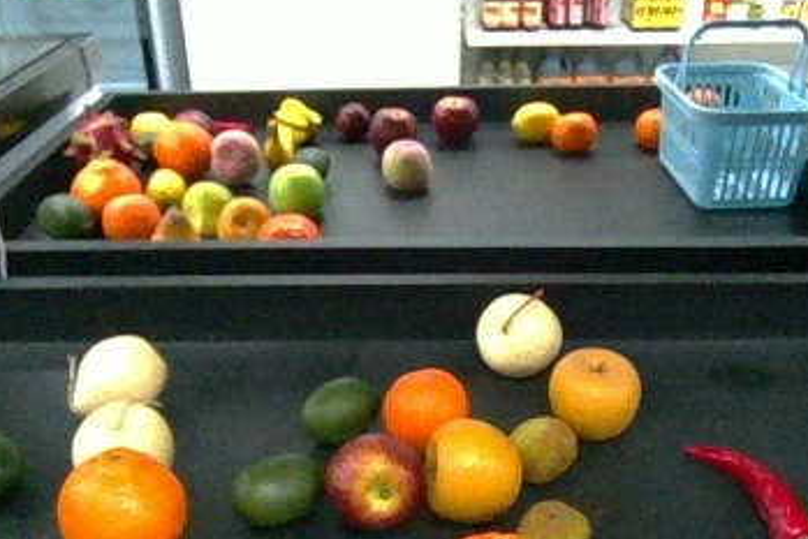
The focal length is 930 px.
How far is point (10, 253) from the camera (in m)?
1.084
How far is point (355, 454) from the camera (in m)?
0.768
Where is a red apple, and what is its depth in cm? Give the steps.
Position in the image: (376, 475)
Edge pixels: (325, 482), (424, 482)
Size in the image = 424 - 325 = 99 px
Actual size ≈ 8.3 cm
Distance from the camera = focal length × actual size / size in the image = 930 × 8.3 / 99 = 78.0 cm
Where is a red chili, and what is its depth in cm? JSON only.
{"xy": [792, 533], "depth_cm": 73.0}
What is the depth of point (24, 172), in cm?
133.7
